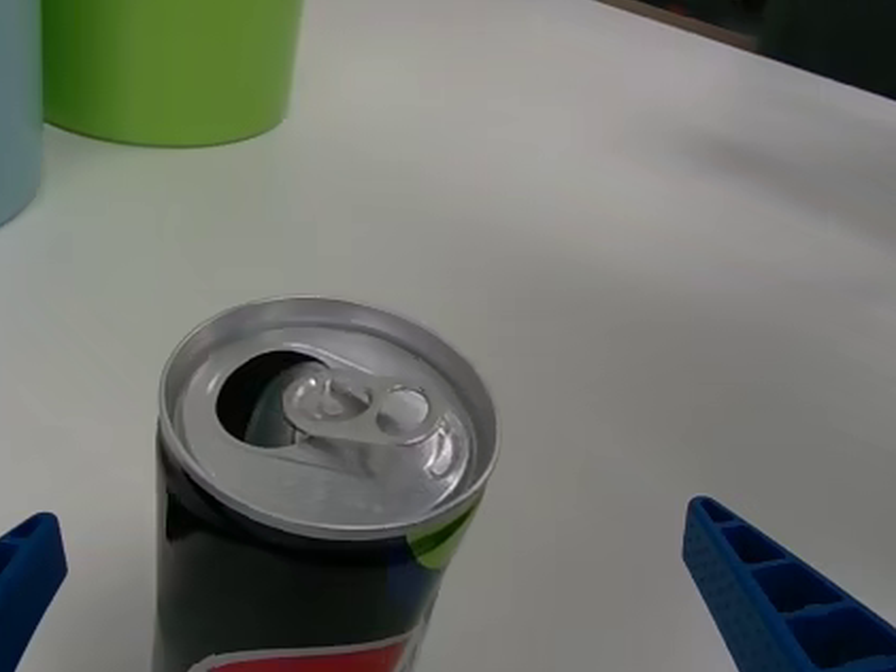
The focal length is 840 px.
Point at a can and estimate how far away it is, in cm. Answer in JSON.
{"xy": [311, 505], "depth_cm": 11.3}
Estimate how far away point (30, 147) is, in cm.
34.2
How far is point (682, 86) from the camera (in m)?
0.658
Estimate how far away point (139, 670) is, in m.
0.193
